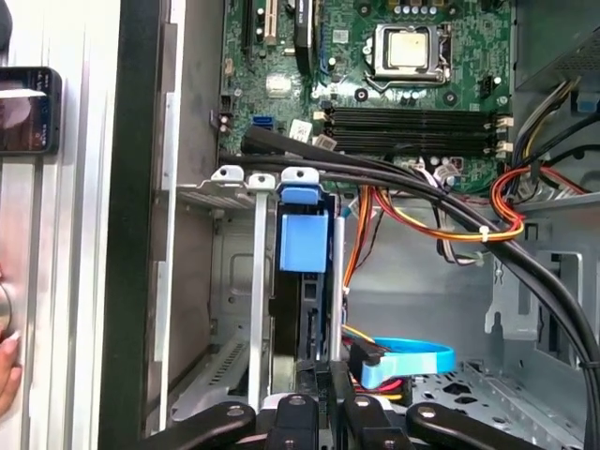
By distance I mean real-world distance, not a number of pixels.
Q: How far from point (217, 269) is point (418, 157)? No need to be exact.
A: approx 0.19 meters
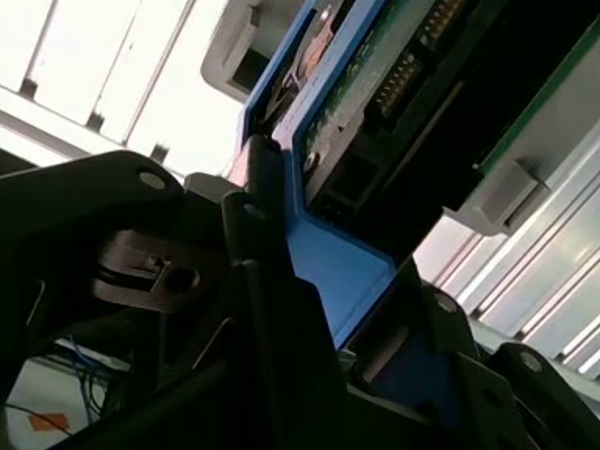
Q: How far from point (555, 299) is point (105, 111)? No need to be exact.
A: approx 0.32 meters
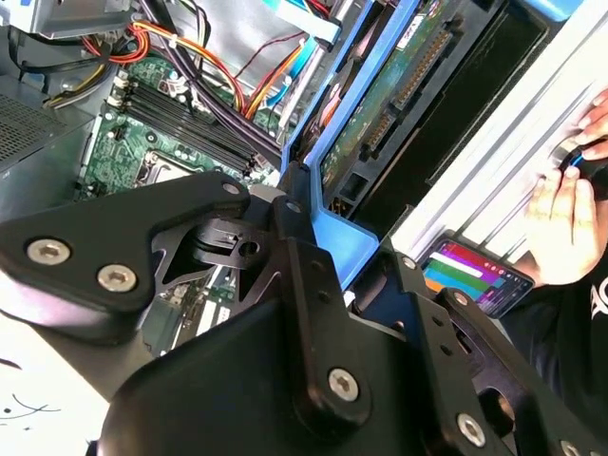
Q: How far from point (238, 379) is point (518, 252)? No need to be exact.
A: approx 0.51 meters
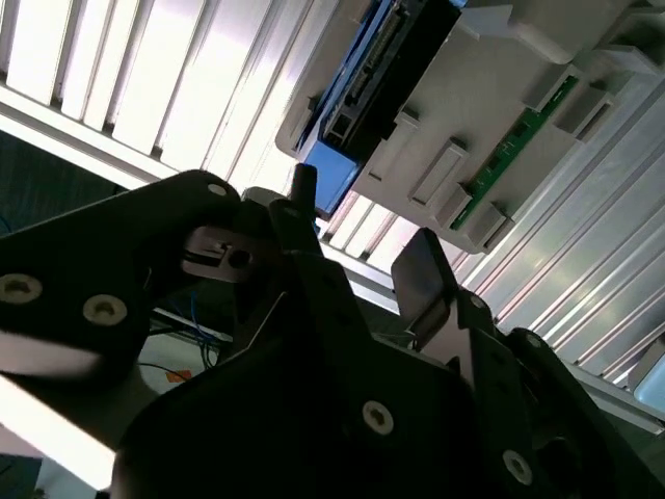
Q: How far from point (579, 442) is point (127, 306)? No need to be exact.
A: approx 0.10 meters
